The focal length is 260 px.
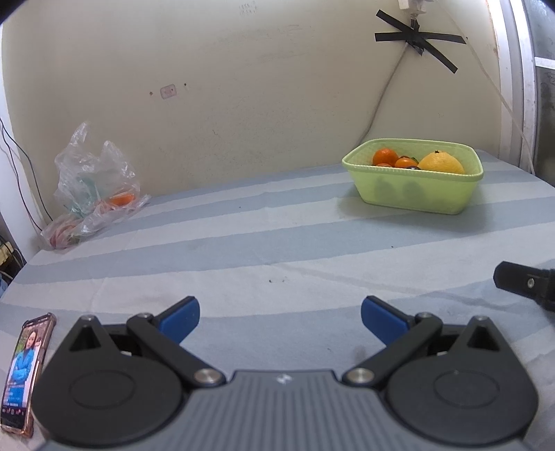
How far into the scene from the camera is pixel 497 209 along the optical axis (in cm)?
24.3

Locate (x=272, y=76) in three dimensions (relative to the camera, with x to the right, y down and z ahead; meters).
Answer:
(-0.021, -0.303, 0.413)

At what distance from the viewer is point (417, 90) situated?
412mm

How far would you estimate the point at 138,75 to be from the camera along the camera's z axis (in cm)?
39.0

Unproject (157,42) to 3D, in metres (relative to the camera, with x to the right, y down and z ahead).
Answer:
(-0.251, -0.390, 0.356)

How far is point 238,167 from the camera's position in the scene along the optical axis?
1.679 ft

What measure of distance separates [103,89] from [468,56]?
0.810 metres

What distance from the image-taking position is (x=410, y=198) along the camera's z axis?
0.265 metres

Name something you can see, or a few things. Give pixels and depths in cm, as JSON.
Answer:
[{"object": "pale-green plastic fruit basket", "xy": [415, 193], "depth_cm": 25.6}]

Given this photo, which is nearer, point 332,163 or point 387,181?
point 387,181

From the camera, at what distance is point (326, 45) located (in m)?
0.376

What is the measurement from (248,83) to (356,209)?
12.61 inches

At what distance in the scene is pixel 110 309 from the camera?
222mm

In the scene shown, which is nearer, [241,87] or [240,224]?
[240,224]

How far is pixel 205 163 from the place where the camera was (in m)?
0.505

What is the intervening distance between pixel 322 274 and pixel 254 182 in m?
0.300

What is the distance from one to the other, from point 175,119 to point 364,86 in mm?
378

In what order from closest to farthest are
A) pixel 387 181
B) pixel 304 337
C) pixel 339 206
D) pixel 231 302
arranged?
pixel 304 337 → pixel 231 302 → pixel 387 181 → pixel 339 206
